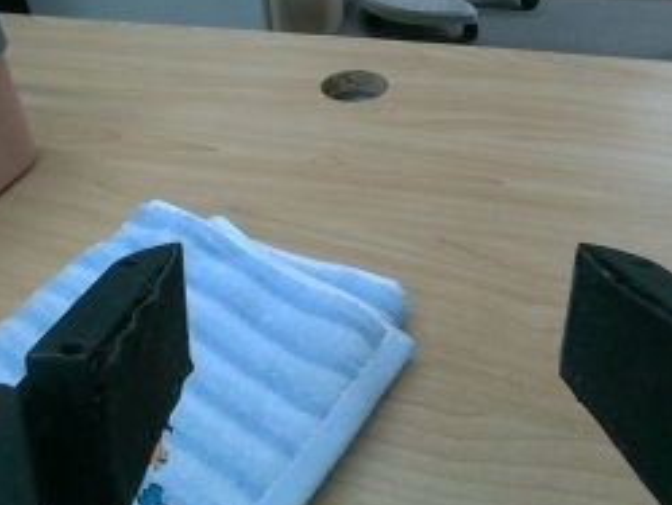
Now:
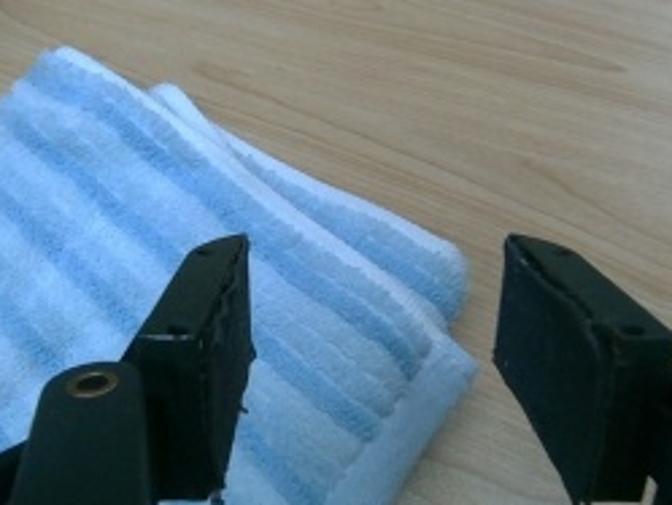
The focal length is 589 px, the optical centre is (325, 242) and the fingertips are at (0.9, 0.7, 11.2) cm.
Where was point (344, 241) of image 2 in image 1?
[330, 284]
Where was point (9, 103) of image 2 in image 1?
[122, 235]
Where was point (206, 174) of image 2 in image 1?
[246, 258]
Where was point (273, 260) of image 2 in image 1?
[291, 300]
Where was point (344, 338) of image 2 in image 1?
[333, 332]
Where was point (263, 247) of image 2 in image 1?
[282, 294]
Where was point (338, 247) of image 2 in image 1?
[327, 287]
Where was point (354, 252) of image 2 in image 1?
[337, 289]
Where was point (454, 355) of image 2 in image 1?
[400, 336]
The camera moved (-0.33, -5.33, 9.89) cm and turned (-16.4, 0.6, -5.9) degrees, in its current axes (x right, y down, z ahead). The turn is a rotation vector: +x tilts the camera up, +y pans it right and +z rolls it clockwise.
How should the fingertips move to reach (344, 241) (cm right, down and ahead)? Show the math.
Same point in image 1: (330, 284)
Lens distortion: small
With the camera's turn undone = (330, 284) rotated by (16.4, -0.6, 5.9) degrees = (328, 114)
Disparity in y = 114 − 241 = -127 px
Pixels from centre = 114 − 242 = -128 px
Depth = (focal length × move down − pixels from centre × move ahead) ÷ disparity = (589 × (-5.33) − (-128) × 9.89) ÷ (-127) = (-3139.37 − (-1265.92)) ÷ (-127) = -1873.45 ÷ (-127) = 14.8 cm
Right of the camera = (x − centre x) × depth ÷ focal length = (344 − 325) × 14.8 ÷ 589 = 0.5 cm
Down from the camera = (y − centre y) × depth ÷ focal length = (241 − 242) × 14.8 ÷ 589 = 0.0 cm
From the fingertips = (right, down, depth) − fingertips = (0.5, 0.0, 14.8) − (0.9, 0.7, 11.2) = (-0.4, -0.7, 3.6) cm
Is that point where the fingertips would close? no
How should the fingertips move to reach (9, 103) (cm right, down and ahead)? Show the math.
Same point in image 1: (122, 235)
Lens distortion: small
With the camera's turn undone = (122, 235) rotated by (16.4, -0.6, 5.9) degrees = (115, 38)
Disparity in x = 115 − 9 = 106 px
Pixels from centre = 115 − 325 = -210 px
Depth = (focal length × move right − pixels from centre × move ahead) ÷ disparity = (589 × (-0.33) − (-210) × 9.89) ÷ 106 = (-194.37 − (-2076.9)) ÷ 106 = 1882.53 ÷ 106 = 17.8 cm
Right of the camera = (x − centre x) × depth ÷ focal length = (9 − 325) × 17.8 ÷ 589 = -9.5 cm
Down from the camera = (y − centre y) × depth ÷ focal length = (103 − 242) × 17.8 ÷ 589 = -4.2 cm
From the fingertips = (right, down, depth) − fingertips = (-9.5, -4.2, 17.8) − (0.9, 0.7, 11.2) = (-10.4, -4.9, 6.6) cm
Is that point where the fingertips would close? no
